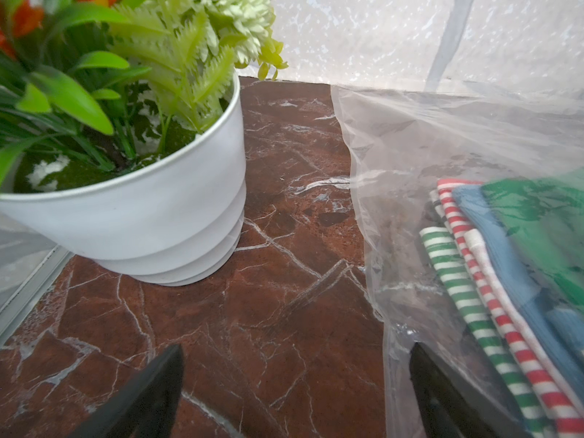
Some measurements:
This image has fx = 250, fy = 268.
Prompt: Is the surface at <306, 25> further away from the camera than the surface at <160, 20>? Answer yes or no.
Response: yes

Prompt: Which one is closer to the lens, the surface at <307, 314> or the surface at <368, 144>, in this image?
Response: the surface at <307, 314>

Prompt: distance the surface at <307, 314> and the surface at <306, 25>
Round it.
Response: roughly 0.37 meters

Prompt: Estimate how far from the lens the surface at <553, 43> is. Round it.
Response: roughly 0.31 meters

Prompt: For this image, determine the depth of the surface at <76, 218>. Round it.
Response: roughly 0.10 meters

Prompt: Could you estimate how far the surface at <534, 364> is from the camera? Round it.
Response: roughly 0.13 meters

